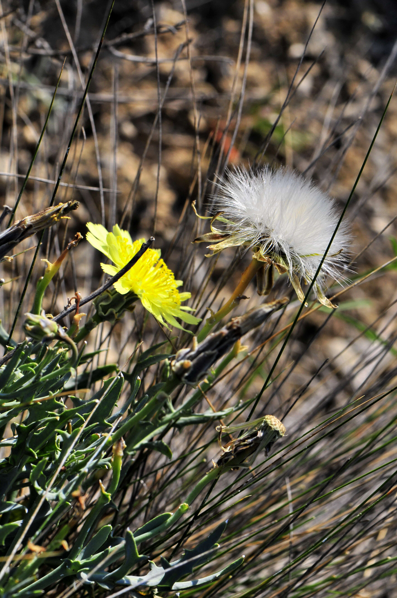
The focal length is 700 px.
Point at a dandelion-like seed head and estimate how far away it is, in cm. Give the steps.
Location: (281, 224)
Endpoints: (219, 185), (343, 265)
Apparent span = sqrt((343 - 219)**2 + (265 - 185)**2) = 148 px
Real span ~ 3.3 cm
Distance from the camera = focal length * real span / apparent span = 700 * 3.3 / 148 = 15.6 cm
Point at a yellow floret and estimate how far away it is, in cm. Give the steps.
Location: (141, 275)
Endpoints: (90, 222), (191, 323)
Apparent span = sqrt((191 - 90)**2 + (323 - 222)**2) = 143 px
Real span ~ 3.1 cm
Distance from the camera = focal length * real span / apparent span = 700 * 3.1 / 143 = 15.2 cm
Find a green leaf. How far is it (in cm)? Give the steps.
Location: (209, 577)
Endpoints: (173, 590), (243, 560)
Apparent span = sqrt((243 - 173)**2 + (590 - 560)**2) = 76 px
Real span ~ 1.5 cm
Distance from the camera = focal length * real span / apparent span = 700 * 1.5 / 76 = 13.8 cm
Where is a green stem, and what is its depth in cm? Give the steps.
Location: (231, 300)
Endpoints: (198, 341), (259, 261)
Apparent span = sqrt((259 - 198)**2 + (341 - 261)**2) = 101 px
Real span ~ 2.1 cm
Distance from the camera = focal length * real span / apparent span = 700 * 2.1 / 101 = 14.6 cm
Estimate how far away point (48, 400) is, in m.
0.142
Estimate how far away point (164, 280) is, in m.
0.154
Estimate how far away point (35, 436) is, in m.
0.144
